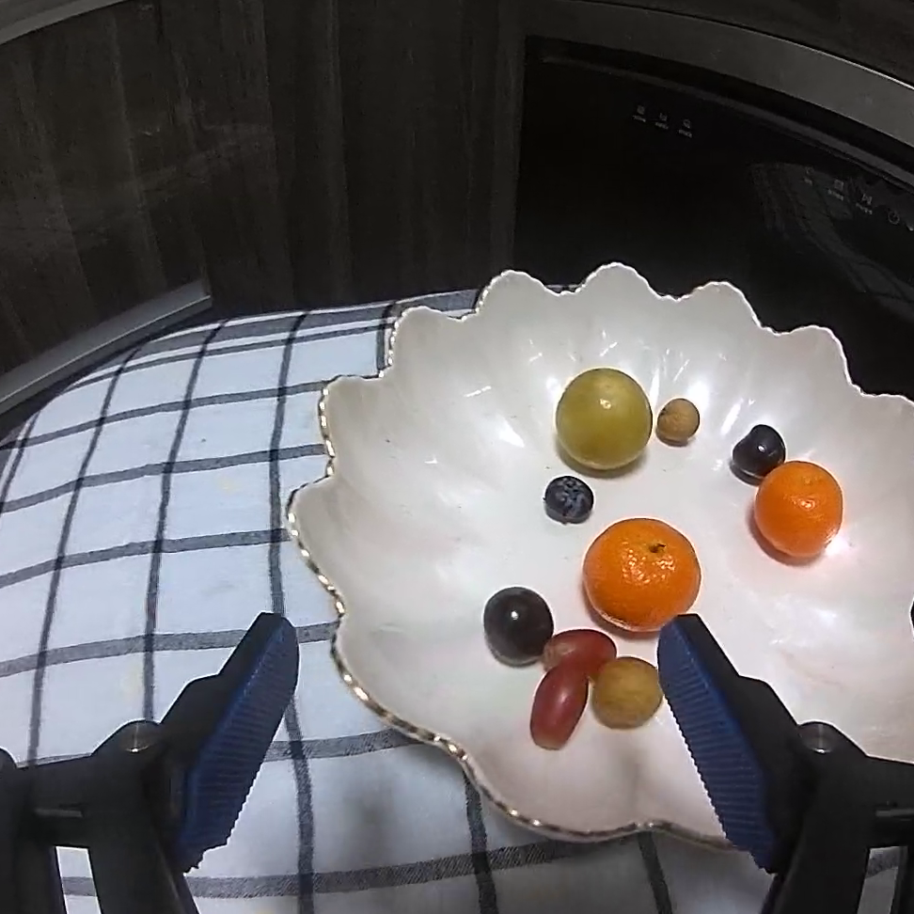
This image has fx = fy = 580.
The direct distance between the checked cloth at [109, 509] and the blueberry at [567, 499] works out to 24 centimetres.
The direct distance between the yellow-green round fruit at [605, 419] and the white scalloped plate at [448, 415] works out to 8 centimetres.
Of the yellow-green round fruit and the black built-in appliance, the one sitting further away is the black built-in appliance.
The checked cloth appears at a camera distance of 27 centimetres.
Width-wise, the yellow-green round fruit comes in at 5 centimetres.
